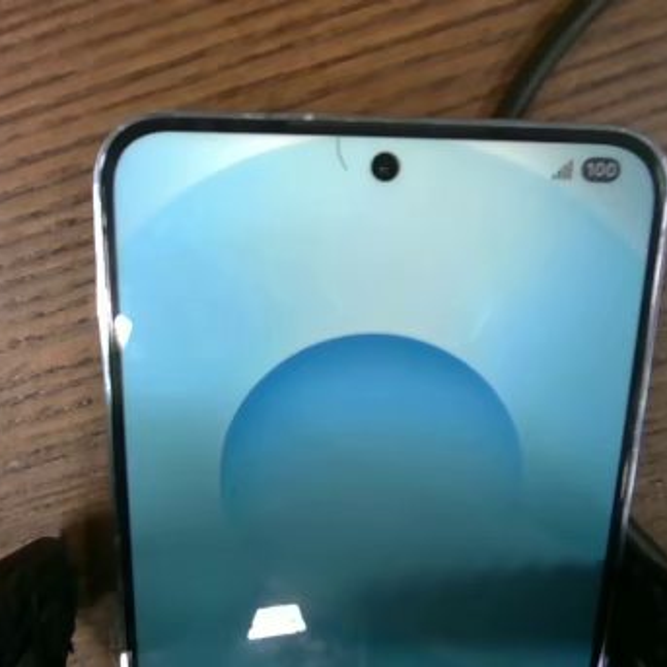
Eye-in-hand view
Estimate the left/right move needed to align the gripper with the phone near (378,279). That's 5 mm to the right.
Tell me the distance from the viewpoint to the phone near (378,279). Estimated at 79 mm.
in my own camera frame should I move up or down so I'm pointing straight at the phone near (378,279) Looks like up.
